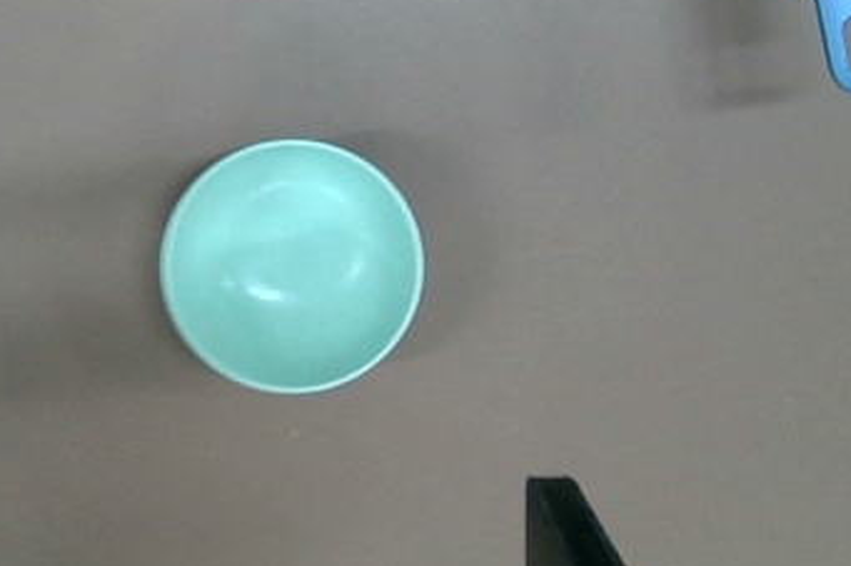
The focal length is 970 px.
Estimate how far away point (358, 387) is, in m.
0.561
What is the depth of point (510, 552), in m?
0.573
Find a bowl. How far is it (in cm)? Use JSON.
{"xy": [290, 248], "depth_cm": 54.6}
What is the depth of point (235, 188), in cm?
53.1
